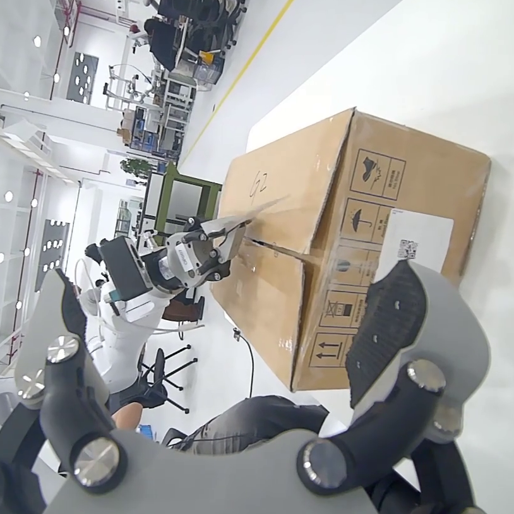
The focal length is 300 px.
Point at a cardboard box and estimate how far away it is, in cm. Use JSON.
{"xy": [369, 191], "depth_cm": 25.1}
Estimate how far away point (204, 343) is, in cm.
321.8
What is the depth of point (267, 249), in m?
0.343
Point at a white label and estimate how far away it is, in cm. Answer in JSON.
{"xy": [419, 238], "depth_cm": 26.6}
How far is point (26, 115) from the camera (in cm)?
535.7
